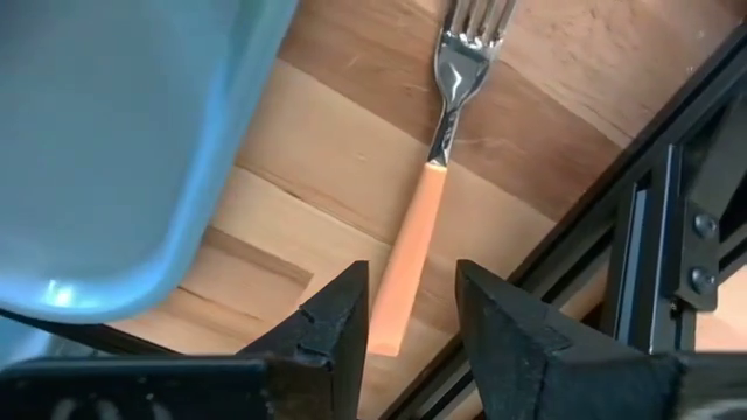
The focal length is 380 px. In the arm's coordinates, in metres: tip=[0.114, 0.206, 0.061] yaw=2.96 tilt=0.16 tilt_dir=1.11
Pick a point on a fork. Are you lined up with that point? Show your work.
Fork: pixel (411, 254)
Spot straight below the gripper: (411, 170)
Offset right in the picture ~ 0.002 m
Offset up in the picture ~ -0.042 m
Picture right, in the arm's axes = (cos(yaw), sin(yaw)) = (cos(2.96), sin(2.96)) = (-0.984, 0.181)
Picture up, in the arm's axes = (-sin(yaw), cos(yaw)) = (-0.181, -0.984)
Move = offset right * picture right + offset up * picture up = 0.002 * (-0.984, 0.181) + (-0.042) * (-0.181, -0.984) = (0.006, 0.042) m
Target = tip + move = (0.114, 0.206) + (0.006, 0.042) = (0.120, 0.248) m
Length of the move = sqrt(0.006**2 + 0.042**2) = 0.042 m
Lined up (within 0.02 m)? 0.042 >= 0.02, so no
